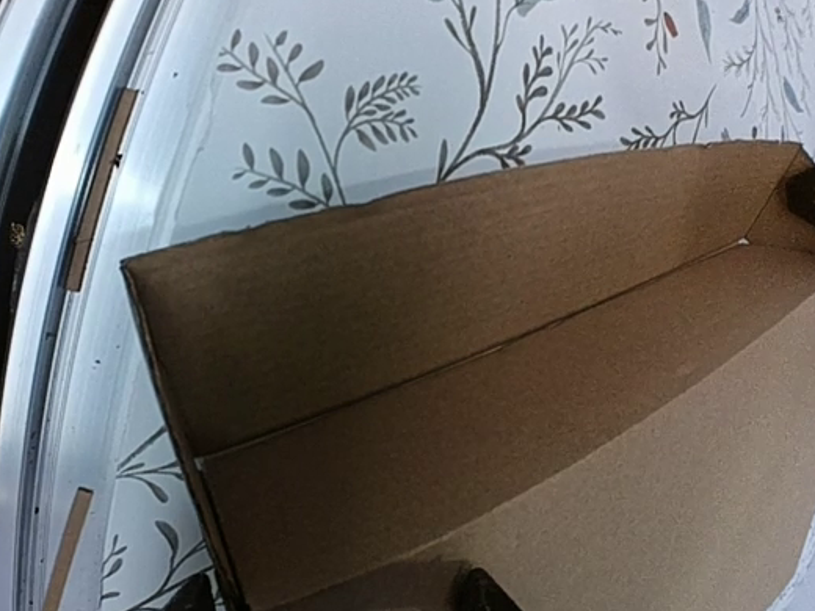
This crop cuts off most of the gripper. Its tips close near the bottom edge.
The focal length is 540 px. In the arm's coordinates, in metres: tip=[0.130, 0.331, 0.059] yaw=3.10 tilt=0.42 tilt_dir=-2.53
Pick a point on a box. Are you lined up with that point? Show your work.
Box: at (615, 428)
Spot straight below the gripper: (336, 599)
Error right in the picture ≈ 0.060 m
Error up in the picture ≈ 0.028 m
Picture right, in the arm's axes = (cos(yaw), sin(yaw)) = (cos(3.10), sin(3.10)) = (-0.999, 0.042)
Picture up, in the arm's axes = (-sin(yaw), cos(yaw)) = (-0.042, -0.999)
Move = error right × picture right + error up × picture up = 0.060 × (-0.999, 0.042) + 0.028 × (-0.042, -0.999) = (-0.061, -0.025) m
New position = tip + move = (0.130, 0.331) + (-0.061, -0.025) = (0.069, 0.306) m
Distance to move = √((-0.061)² + (-0.025)²) = 0.066 m
Lined up (within 0.02 m)? 0.066 ≥ 0.02, so no
